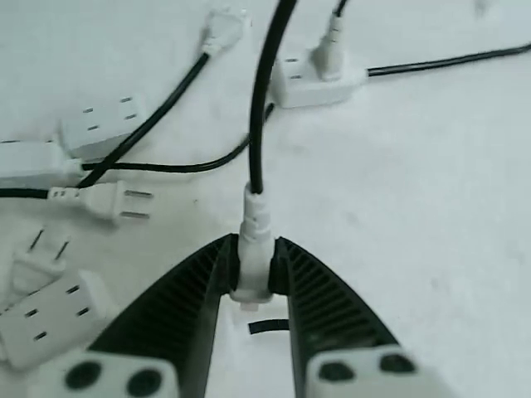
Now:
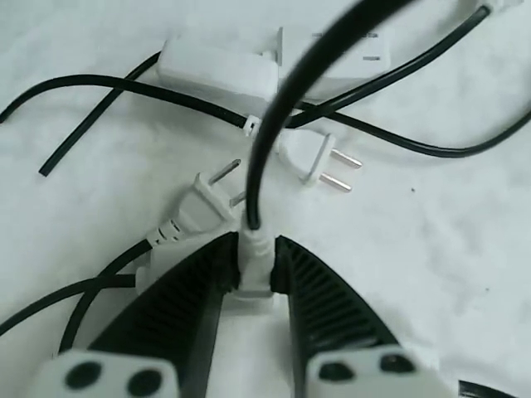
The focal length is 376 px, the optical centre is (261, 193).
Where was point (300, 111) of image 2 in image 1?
[90, 171]
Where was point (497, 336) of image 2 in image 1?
hidden
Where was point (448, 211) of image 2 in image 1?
[224, 206]
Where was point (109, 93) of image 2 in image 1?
out of view
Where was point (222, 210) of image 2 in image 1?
[45, 268]
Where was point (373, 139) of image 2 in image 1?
[157, 172]
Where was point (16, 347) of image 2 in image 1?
out of view
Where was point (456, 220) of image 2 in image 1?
[231, 211]
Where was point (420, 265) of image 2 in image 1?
hidden
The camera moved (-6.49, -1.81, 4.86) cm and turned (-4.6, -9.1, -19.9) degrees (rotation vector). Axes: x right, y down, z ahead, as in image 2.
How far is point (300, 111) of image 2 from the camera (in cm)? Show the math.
Match in image 1: (90, 171)
Lens distortion: small
With the camera's turn undone = (90, 171) rotated by (4.6, 9.1, 19.9) degrees = (177, 98)
Disparity in x = 177 − 300 = -123 px
Pixels from centre = 177 − 261 = -84 px
Depth = (focal length × move right − pixels from centre × move ahead) / disparity = (376 × (-6.49) − (-84) × 4.86) / (-123) = (-2440.24 − (-408.24)) / (-123) = -2032 / (-123) = 16.5 cm
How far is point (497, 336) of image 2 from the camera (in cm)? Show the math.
Match in image 1: hidden, so can't triangulate
Depth by eye ≈ 14.6 cm
